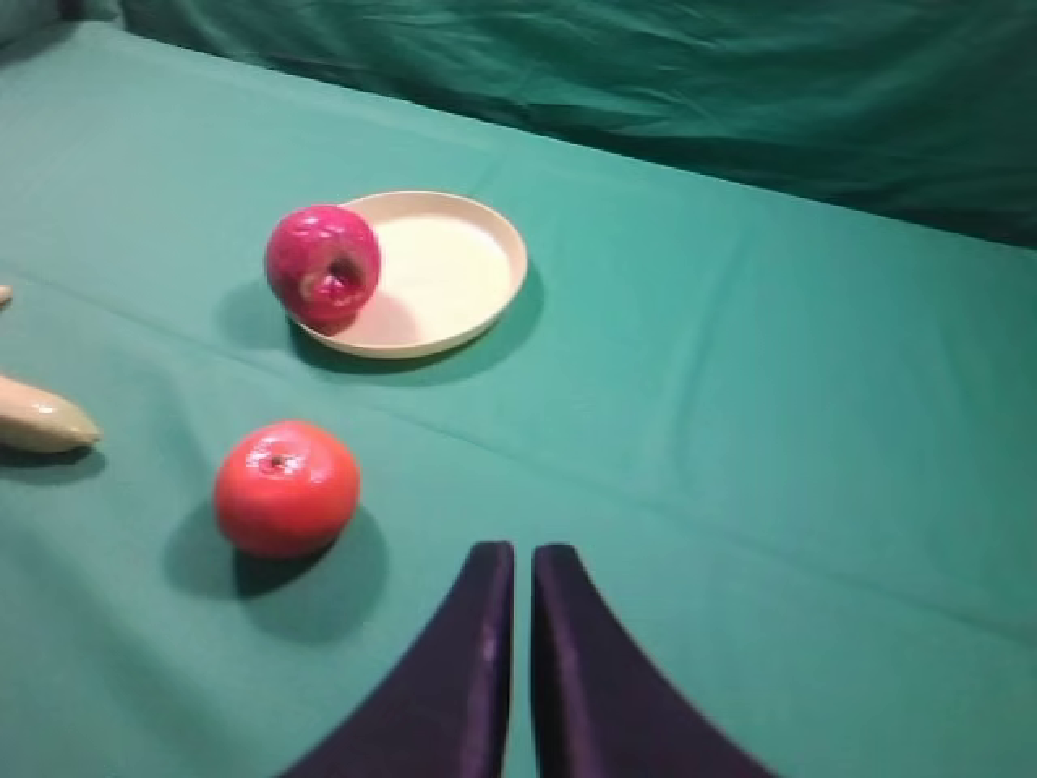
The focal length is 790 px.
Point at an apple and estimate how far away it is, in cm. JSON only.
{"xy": [285, 495], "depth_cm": 41.8}
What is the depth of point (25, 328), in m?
0.578
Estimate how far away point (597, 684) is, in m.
0.081
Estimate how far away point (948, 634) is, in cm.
42.1
